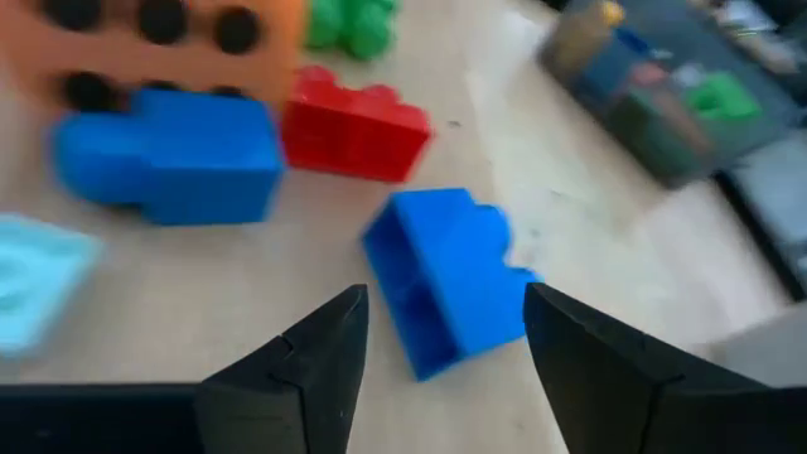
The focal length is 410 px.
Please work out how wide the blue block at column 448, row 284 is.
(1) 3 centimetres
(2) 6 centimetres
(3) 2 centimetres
(2) 6 centimetres
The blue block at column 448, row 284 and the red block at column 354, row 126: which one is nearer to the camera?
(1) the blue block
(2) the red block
(1) the blue block
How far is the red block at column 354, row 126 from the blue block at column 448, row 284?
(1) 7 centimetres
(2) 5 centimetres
(1) 7 centimetres
